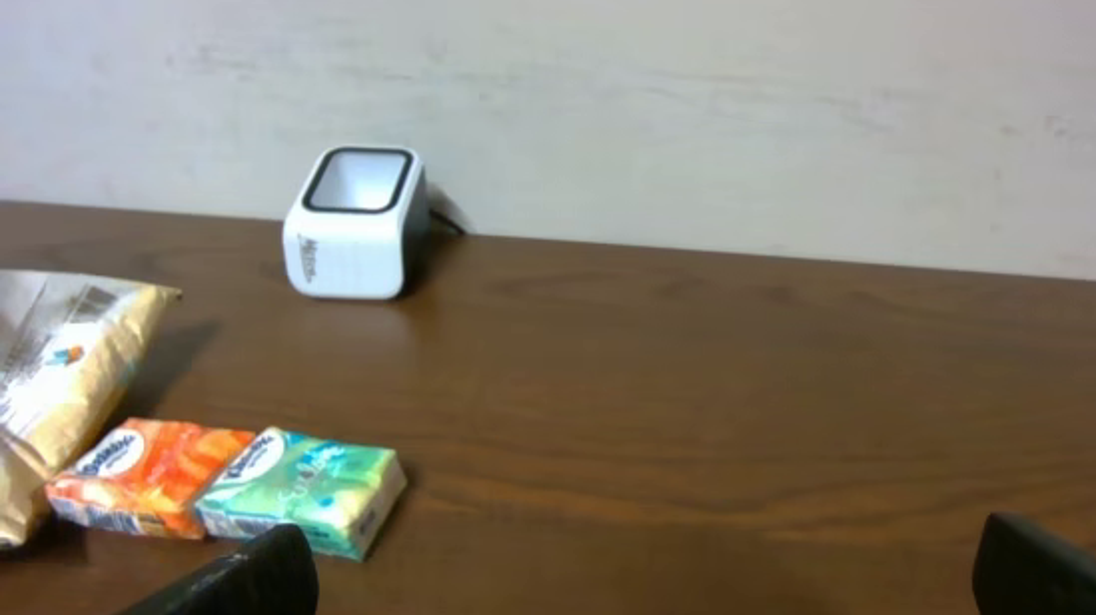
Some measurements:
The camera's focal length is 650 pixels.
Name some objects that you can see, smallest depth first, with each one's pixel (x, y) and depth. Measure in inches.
- green tissue pack: [340, 496]; 11.1 in
- plastic snack bag: [146, 476]; 11.3 in
- plastic snack bag: [70, 344]; 13.6 in
- white cube device: [356, 228]; 18.3 in

